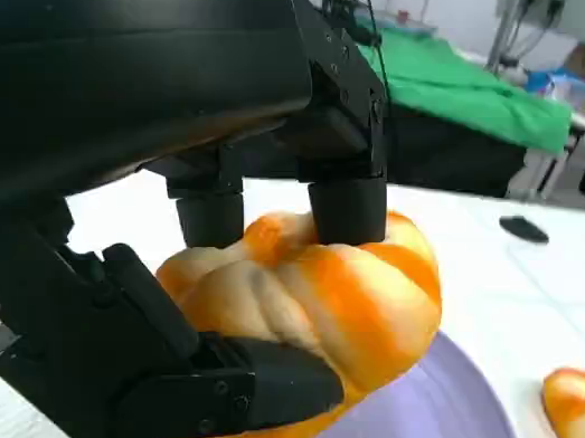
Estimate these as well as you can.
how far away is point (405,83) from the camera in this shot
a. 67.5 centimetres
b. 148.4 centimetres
a. 67.5 centimetres
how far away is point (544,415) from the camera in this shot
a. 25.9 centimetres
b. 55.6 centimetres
a. 25.9 centimetres
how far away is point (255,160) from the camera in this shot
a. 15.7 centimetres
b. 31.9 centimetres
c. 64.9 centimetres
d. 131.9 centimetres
c. 64.9 centimetres
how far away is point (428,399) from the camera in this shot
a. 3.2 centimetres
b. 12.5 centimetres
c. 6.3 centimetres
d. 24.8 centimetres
d. 24.8 centimetres
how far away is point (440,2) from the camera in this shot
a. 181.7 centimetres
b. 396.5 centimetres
a. 181.7 centimetres
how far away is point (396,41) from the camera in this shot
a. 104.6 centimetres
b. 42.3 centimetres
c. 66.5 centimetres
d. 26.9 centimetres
a. 104.6 centimetres
